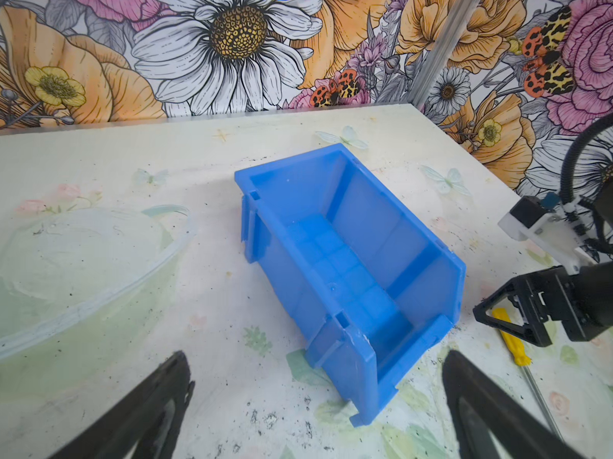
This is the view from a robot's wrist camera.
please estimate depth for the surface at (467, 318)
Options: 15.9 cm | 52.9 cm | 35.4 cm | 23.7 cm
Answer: 35.4 cm
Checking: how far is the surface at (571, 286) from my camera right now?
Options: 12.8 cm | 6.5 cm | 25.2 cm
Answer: 25.2 cm
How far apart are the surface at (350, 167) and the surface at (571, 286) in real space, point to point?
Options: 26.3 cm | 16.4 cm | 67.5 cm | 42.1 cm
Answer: 26.3 cm
